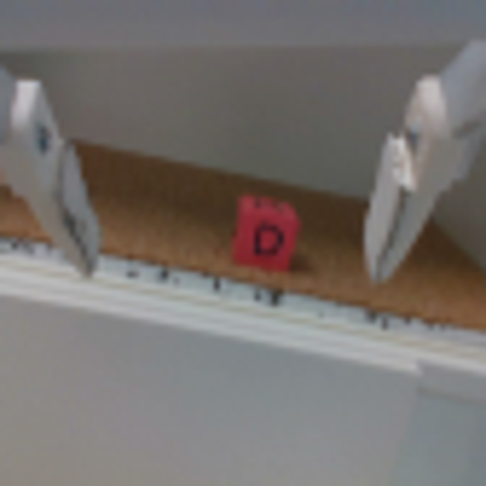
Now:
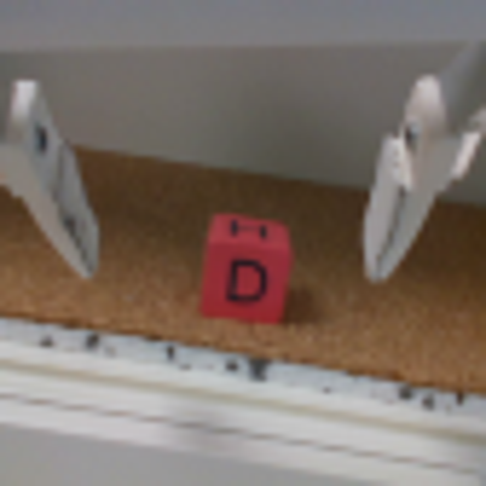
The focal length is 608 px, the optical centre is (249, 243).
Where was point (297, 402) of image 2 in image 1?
[302, 318]
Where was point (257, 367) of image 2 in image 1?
[275, 296]
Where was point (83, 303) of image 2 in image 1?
[153, 250]
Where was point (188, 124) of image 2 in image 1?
[190, 133]
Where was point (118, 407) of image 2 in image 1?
[189, 312]
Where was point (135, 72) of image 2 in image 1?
[150, 87]
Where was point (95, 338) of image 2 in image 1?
[166, 272]
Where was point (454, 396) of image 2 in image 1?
[403, 319]
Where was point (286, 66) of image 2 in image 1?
[274, 92]
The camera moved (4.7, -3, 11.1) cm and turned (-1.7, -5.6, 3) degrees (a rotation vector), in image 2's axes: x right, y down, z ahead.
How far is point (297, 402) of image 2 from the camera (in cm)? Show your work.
Same point in image 1: (302, 318)
Lens distortion: small
Corrected for the turn = (302, 318) rotated by (1.7, 5.6, -3) degrees = (366, 296)
Parallax in y = 296 - 402 = -106 px
Pixels from centre = 296 - 243 = 53 px
Depth = (focal length × move down - pixels from centre × move ahead) / parallax = (608 × (-3) - 53 × 11.1) / (-106) = (-1824 - 588.3) / (-106) = -2412.3 / (-106) = 22.8 cm
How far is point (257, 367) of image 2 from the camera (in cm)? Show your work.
Same point in image 1: (275, 296)
Lens distortion: small
Corrected for the turn = (275, 296) rotated by (1.7, 5.6, -3) degrees = (337, 275)
Parallax in y = 275 - 367 = -92 px
Pixels from centre = 275 - 243 = 32 px
Depth = (focal length × move down - pixels from centre × move ahead) / parallax = (608 × (-3) - 32 × 11.1) / (-92) = (-1824 - 355.2) / (-92) = -2179.2 / (-92) = 23.7 cm
